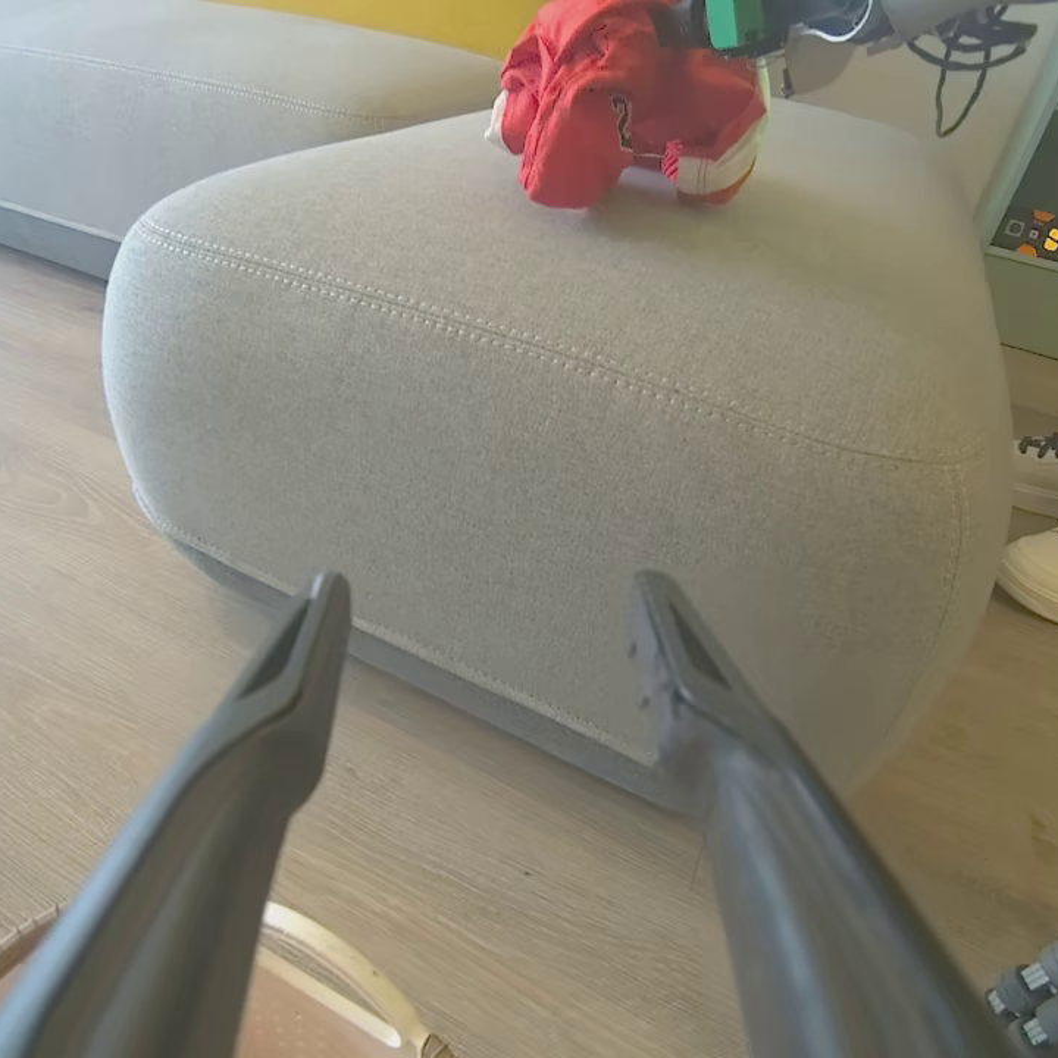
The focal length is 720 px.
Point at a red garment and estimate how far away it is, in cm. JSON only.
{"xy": [614, 100], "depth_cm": 38.8}
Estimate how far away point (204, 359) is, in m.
0.435
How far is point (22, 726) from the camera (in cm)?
52.3
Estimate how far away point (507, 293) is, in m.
0.380
